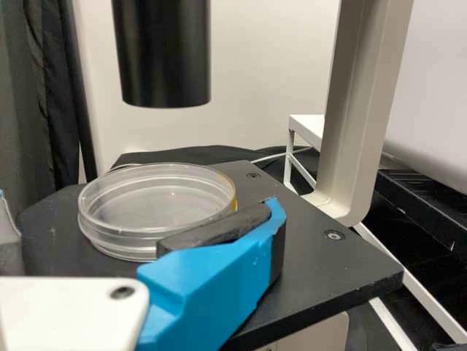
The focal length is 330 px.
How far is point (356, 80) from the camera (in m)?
0.216
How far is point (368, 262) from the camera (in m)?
0.171
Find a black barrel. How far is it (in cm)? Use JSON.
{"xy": [161, 34], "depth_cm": 13.9}
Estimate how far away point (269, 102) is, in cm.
92.5
